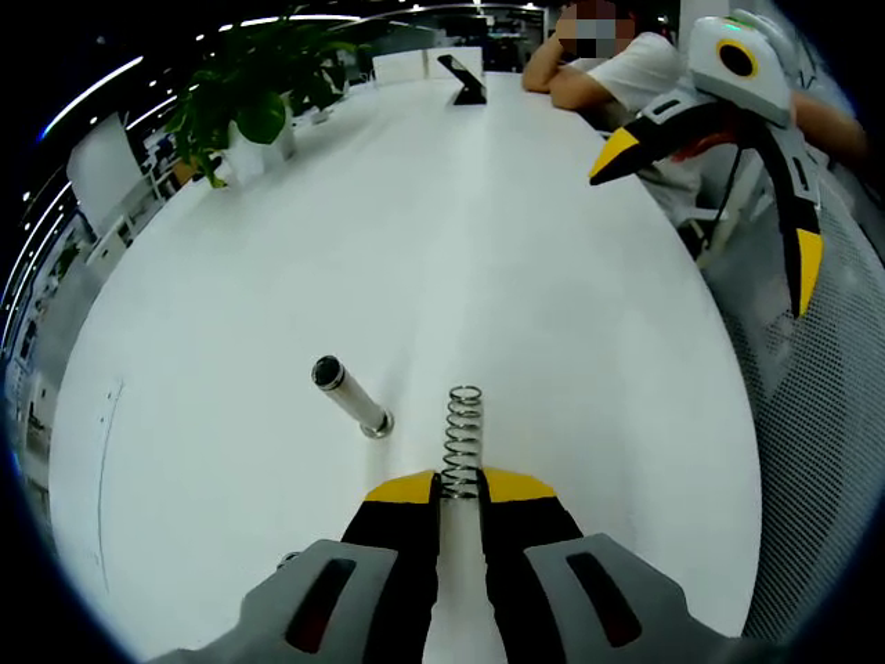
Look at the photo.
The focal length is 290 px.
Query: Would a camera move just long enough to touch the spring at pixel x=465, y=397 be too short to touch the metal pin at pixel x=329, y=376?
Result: no
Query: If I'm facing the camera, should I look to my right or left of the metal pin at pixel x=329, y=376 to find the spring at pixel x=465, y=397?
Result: left
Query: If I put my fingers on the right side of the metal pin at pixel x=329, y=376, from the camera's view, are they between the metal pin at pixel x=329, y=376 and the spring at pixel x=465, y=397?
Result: yes
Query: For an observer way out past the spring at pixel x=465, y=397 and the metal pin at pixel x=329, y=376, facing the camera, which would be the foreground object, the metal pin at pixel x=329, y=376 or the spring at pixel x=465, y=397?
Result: the spring
